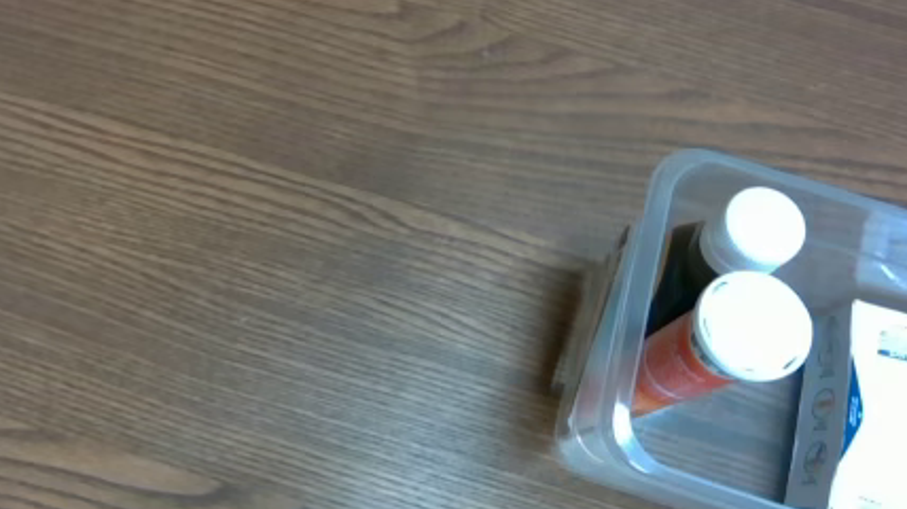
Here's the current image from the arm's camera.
What would you say the width of the white cap near (751, 238) is? Reply in plain English.
I'd estimate 34mm.
